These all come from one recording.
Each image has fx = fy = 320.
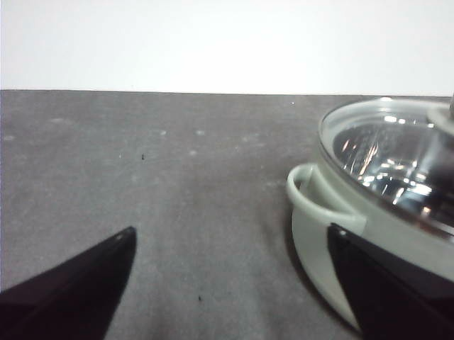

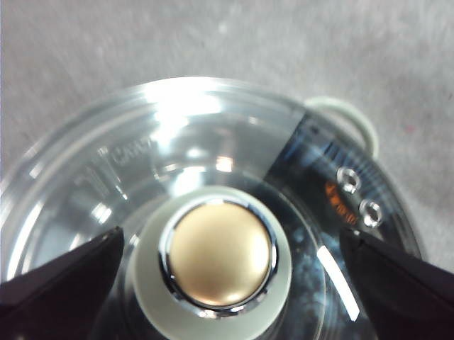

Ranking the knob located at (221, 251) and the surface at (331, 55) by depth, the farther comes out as the surface at (331, 55).
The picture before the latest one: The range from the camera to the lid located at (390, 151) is 37.6 centimeters.
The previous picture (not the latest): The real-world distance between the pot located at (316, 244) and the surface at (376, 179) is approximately 15.5 centimeters.
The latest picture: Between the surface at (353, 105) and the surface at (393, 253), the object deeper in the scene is the surface at (353, 105).
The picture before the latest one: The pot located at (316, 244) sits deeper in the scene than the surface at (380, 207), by 6.3 centimeters.
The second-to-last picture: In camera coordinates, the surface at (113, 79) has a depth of 70.1 centimeters.
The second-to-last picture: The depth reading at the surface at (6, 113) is 58.0 centimeters.
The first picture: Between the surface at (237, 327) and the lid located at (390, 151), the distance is 25.7 centimeters.
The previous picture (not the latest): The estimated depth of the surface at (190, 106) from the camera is 67.1 centimeters.
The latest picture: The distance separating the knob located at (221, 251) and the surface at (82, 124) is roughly 13.7 centimeters.
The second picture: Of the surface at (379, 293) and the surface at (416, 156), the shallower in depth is the surface at (379, 293).
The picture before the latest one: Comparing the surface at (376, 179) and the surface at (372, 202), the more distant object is the surface at (376, 179).
